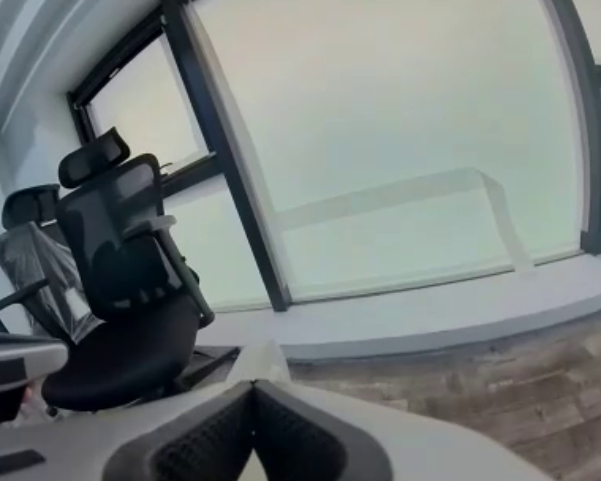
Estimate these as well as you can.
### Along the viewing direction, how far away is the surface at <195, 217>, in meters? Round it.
It's about 1.20 meters away.

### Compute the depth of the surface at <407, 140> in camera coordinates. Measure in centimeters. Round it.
Roughly 94 centimeters from the viewpoint.

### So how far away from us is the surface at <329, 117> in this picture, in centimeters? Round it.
96 centimeters or so.

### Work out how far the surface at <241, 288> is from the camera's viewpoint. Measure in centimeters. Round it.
Around 131 centimeters.

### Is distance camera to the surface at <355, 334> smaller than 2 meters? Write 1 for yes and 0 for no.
1

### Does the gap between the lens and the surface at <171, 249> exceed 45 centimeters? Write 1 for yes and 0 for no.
1

